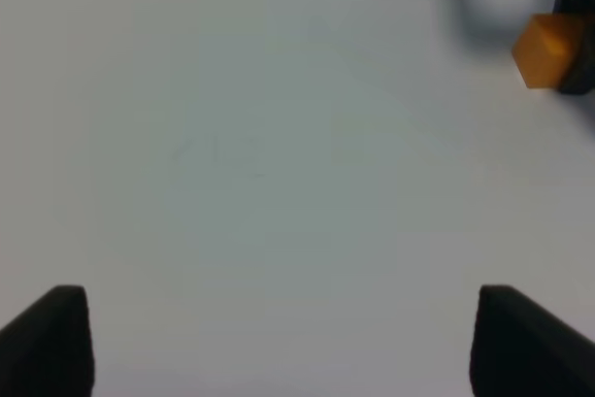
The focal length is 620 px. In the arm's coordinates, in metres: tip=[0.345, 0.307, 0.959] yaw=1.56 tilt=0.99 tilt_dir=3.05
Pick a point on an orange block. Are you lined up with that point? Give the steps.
Orange block: at (549, 50)
Where the gripper would land if lowered straight down: below the image
Offset right in the image ≈ 0.229 m
Offset up in the image ≈ 0.271 m
Image right, in the arm's axes = (cos(yaw), sin(yaw)) = (cos(1.56), sin(1.56)) = (0.011, 1.000)
Image up, in the arm's axes = (-sin(yaw), cos(yaw)) = (-1.000, 0.011)
Move = offset right × image right + offset up × image up = 0.229 × (0.011, 1.000) + 0.271 × (-1.000, 0.011) = (-0.268, 0.232) m
Goal = tip + move = (0.345, 0.307) + (-0.268, 0.232) = (0.077, 0.539) m
Length of the move = √((-0.268)² + 0.232²) = 0.354 m
Lined up (within 0.02 m)? 0.354 ≥ 0.02, so no
